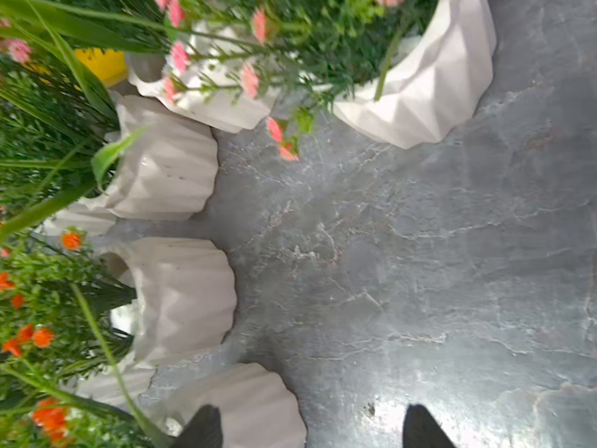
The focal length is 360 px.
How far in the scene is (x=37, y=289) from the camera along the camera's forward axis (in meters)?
0.19

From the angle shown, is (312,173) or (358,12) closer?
(358,12)

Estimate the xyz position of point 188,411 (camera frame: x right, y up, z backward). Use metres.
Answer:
(-0.063, -0.100, -0.211)

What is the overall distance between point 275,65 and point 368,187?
12.6cm

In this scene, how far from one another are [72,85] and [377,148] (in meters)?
0.19

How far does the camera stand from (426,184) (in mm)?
213

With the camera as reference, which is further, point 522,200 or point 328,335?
point 328,335

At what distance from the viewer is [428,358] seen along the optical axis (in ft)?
0.68

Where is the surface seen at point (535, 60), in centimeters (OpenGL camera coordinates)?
(12.4, 8.0, -18.5)

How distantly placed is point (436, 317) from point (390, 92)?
12.2cm

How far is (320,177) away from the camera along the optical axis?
0.838 feet

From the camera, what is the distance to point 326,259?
249 mm

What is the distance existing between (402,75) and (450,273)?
0.11 metres

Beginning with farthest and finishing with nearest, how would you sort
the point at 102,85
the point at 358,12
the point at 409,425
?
the point at 102,85 > the point at 358,12 > the point at 409,425

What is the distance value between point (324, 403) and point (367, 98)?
18.7 centimetres

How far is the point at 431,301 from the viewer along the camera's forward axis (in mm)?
208

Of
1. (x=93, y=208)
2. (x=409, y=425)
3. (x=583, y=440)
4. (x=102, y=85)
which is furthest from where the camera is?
(x=93, y=208)

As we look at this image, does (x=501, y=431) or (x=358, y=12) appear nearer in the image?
(x=358, y=12)

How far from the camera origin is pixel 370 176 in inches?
9.22

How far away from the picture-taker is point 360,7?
0.359 feet

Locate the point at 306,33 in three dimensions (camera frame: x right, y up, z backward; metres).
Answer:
(0.003, 0.058, -0.118)

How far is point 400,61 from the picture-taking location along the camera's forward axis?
0.464 ft

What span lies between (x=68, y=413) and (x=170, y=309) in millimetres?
107
